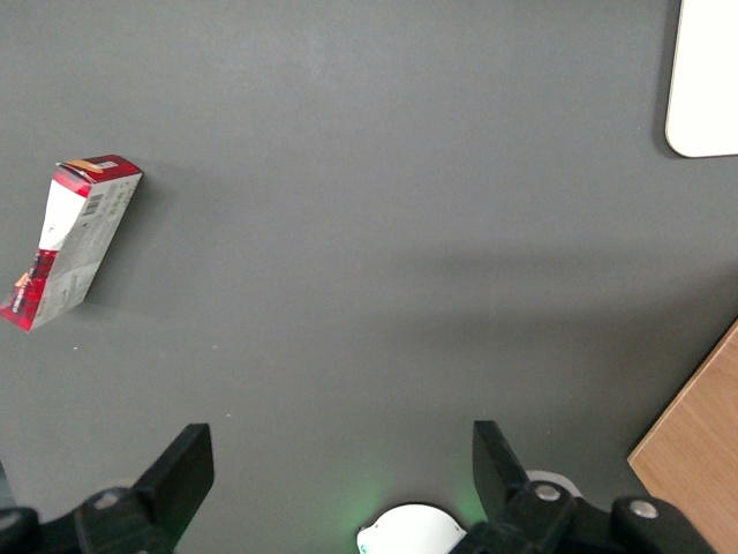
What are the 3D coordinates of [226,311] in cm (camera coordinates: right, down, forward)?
(-19.7, 3.8, 60.4)

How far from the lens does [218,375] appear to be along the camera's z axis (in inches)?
25.07

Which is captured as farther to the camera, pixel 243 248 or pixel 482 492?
pixel 243 248

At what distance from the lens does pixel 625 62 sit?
0.479 m

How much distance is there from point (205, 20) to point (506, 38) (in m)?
0.332

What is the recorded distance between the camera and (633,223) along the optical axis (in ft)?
1.742

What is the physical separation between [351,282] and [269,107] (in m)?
0.231

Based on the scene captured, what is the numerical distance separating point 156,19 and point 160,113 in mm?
99

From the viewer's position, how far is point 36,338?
636 mm

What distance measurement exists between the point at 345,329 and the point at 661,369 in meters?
0.422

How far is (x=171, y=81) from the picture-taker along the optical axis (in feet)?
1.692

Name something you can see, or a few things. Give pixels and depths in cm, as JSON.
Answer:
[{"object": "tray", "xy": [706, 81], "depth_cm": 47.5}]

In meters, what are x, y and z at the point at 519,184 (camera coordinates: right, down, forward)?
(0.174, -0.117, 0.526)

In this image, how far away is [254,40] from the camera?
0.497 meters

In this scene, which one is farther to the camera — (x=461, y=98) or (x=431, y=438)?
(x=431, y=438)

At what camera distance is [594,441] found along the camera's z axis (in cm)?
62.9

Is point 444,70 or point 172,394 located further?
point 172,394

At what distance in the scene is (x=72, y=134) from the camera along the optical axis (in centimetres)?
54.2
